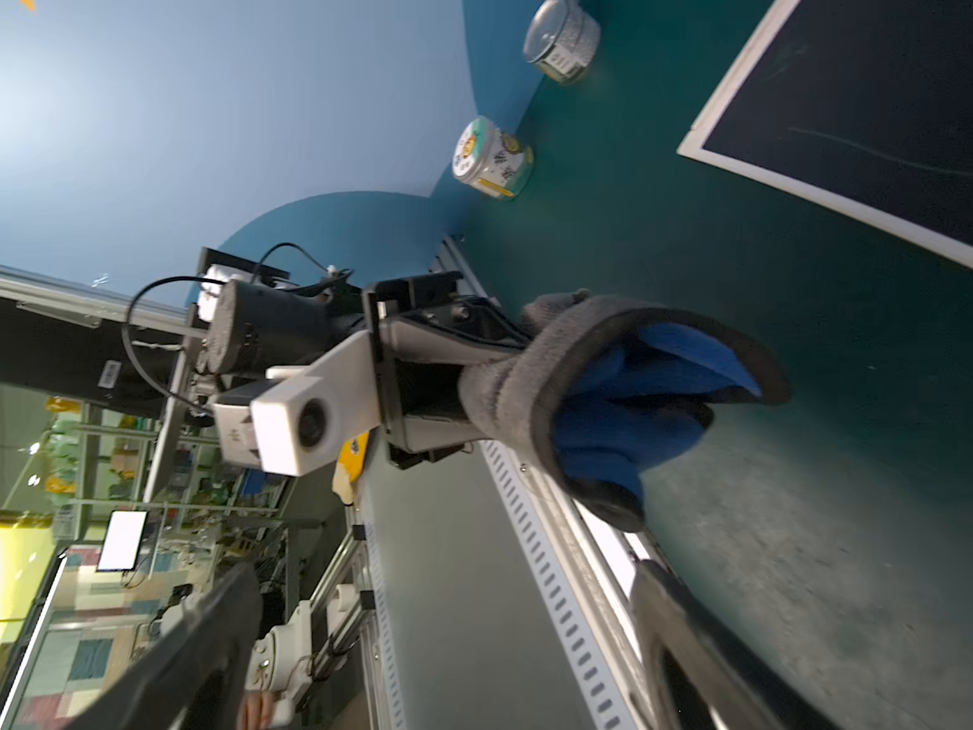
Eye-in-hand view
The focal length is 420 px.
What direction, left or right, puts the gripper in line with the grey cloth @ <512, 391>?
I'm going with right.
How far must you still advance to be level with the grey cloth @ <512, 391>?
Around 7.1 centimetres to go.
